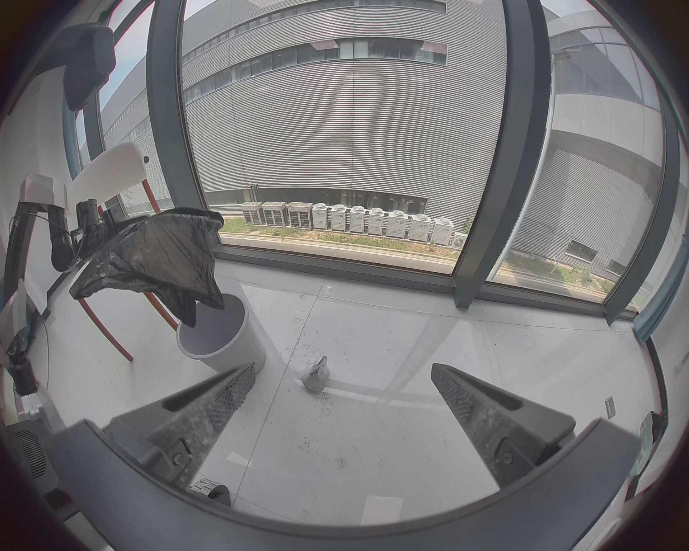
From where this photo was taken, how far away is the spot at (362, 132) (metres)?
Its depth is about 0.576 metres.
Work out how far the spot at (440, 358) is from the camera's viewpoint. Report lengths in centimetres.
About 61.0 centimetres.
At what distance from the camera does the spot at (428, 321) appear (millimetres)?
The depth is 737 millimetres.
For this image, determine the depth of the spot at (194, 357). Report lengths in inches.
Its depth is about 14.1 inches.
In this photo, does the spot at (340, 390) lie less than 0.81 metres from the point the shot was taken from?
yep
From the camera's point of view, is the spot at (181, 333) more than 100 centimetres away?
nope
